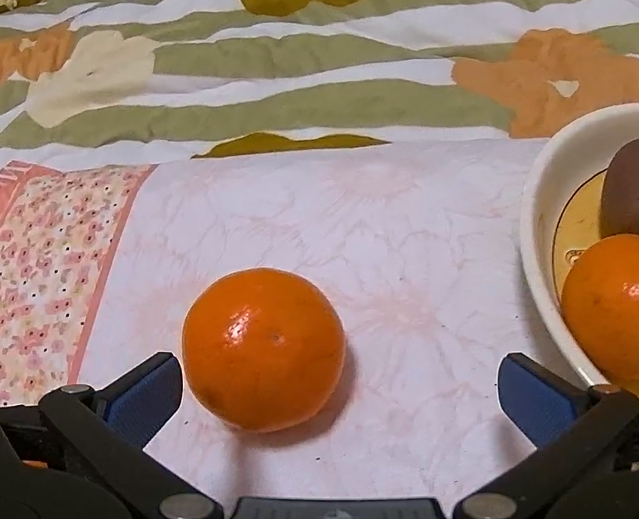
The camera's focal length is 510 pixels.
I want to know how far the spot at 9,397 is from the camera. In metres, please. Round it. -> 0.23 m.
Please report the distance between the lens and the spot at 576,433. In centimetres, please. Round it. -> 7 cm.
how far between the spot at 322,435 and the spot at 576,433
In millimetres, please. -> 138 mm.
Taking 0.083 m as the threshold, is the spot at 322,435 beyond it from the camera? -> Yep.
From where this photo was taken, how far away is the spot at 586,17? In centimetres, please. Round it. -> 62 cm.
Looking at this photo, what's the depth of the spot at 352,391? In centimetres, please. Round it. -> 21 cm.
